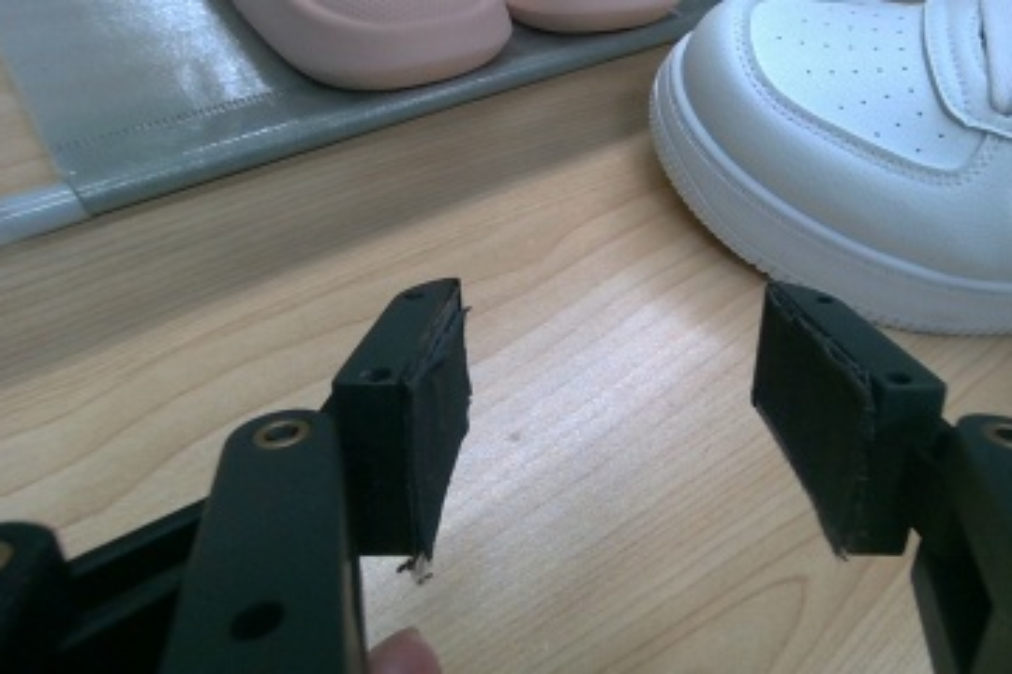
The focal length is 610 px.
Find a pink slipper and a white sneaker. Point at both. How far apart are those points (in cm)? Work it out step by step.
Pink slipper: at (361, 43), depth: about 19.8 cm
White sneaker: at (915, 147), depth: about 18.3 cm
Difference in the image plane: about 17.6 cm
Depth difference = 19.8 - 18.3 = 1.5 cm
Total distance = sqrt(difference in the image plane^2 + depth difference^2) = sqrt(17.6^2 + 1.5^2) = 17.7 cm
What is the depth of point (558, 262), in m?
0.202
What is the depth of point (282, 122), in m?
0.205
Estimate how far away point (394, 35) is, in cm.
20.1
